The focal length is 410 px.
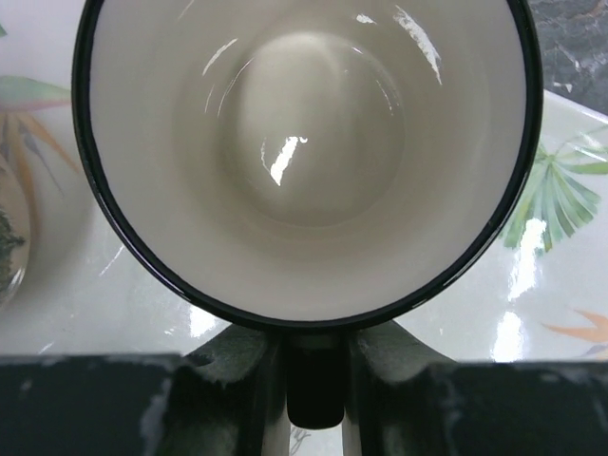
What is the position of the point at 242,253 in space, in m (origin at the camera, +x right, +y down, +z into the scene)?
(-0.017, 0.007, 0.113)

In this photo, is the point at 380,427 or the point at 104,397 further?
the point at 380,427

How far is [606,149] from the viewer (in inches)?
6.88

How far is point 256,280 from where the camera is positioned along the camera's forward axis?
0.343 feet

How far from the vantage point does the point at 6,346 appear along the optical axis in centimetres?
18.4

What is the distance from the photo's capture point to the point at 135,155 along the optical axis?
0.101 metres

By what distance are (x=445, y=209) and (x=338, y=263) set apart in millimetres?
31

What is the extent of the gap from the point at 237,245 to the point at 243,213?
22 millimetres

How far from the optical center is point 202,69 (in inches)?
4.83

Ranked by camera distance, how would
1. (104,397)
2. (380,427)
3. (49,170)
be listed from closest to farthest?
(104,397) < (380,427) < (49,170)

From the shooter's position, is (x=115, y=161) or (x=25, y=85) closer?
(x=115, y=161)

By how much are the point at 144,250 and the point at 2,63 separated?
13.4cm

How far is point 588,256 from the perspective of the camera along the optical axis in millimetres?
186

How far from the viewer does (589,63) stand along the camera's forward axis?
17.9 centimetres

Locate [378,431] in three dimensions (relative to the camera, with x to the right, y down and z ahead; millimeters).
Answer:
(12, 33, 66)

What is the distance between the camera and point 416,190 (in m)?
0.118

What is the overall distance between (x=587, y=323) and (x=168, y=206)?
7.81 inches

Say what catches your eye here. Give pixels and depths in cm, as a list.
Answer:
- cream cup (306, 152): 14.8 cm
